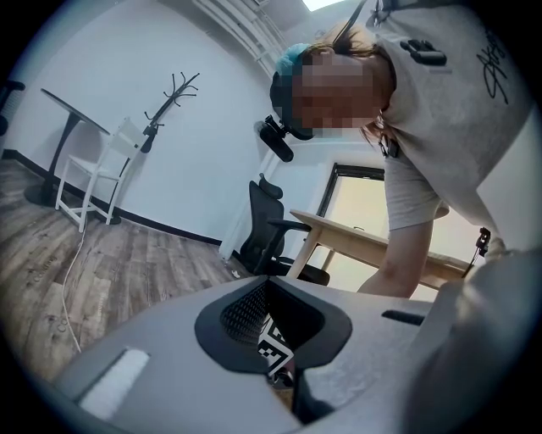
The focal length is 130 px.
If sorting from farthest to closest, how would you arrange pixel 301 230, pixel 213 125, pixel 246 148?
pixel 246 148
pixel 213 125
pixel 301 230

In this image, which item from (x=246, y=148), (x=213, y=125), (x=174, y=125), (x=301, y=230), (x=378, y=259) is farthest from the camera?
(x=246, y=148)

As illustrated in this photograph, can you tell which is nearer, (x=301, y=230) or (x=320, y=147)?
(x=301, y=230)

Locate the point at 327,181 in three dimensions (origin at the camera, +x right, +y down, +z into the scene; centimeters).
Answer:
(75.5, -41.9, 153.3)

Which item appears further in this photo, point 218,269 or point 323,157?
point 323,157

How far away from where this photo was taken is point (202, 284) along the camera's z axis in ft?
2.80

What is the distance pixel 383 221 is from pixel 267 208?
4.107 feet

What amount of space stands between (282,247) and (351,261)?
77.2 centimetres

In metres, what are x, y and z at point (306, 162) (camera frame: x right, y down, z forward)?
(0.498, -0.689, 1.588)

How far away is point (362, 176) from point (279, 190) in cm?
106.6

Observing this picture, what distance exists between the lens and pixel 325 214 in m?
1.53

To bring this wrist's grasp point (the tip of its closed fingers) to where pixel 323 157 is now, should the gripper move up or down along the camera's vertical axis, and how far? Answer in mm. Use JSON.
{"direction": "up", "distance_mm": 765}

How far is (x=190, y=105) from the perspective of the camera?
1095 mm

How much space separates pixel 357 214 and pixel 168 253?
79.31 inches

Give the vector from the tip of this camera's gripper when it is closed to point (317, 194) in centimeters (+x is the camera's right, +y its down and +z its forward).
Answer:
(55.3, -28.2, 130.3)

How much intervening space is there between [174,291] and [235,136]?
1.89 meters

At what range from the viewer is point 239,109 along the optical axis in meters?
1.52

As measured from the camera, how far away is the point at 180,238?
1450 millimetres

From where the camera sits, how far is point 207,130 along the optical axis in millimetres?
1353

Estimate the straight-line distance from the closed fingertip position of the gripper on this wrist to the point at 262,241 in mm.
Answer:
878

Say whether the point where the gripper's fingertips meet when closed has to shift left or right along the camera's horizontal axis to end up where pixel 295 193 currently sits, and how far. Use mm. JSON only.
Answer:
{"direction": "right", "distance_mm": 315}

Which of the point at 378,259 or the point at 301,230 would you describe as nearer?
the point at 378,259

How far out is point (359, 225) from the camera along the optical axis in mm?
1260

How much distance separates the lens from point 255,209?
3.122ft

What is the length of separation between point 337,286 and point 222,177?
1.95 metres

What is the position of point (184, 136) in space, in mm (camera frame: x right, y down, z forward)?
(-981, -903, 1197)

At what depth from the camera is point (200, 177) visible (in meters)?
1.49
